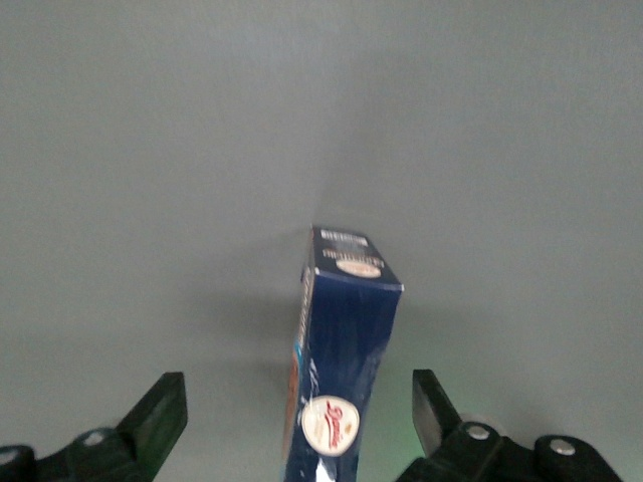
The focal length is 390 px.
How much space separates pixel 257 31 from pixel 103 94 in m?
0.126

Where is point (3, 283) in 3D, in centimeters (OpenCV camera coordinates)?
(-28.2, 3.3, 34.0)

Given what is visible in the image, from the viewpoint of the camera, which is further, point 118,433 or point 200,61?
point 200,61

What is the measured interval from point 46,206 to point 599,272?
49.4 cm

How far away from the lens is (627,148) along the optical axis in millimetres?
328

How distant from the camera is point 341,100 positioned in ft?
1.014

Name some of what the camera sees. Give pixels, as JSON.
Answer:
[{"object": "cookie box", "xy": [347, 331]}]

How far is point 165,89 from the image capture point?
300 millimetres

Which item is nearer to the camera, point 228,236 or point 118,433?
point 118,433

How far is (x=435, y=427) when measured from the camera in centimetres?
11.6

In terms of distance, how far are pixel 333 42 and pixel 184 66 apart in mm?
115

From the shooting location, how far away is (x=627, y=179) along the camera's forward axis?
0.336 metres

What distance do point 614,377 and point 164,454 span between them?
45.8 centimetres

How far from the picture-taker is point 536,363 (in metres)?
0.397

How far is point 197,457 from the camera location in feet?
1.329

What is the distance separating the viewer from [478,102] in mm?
313

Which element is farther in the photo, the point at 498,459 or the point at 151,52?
the point at 151,52

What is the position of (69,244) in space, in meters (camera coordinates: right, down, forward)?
(-0.219, -0.002, 0.333)
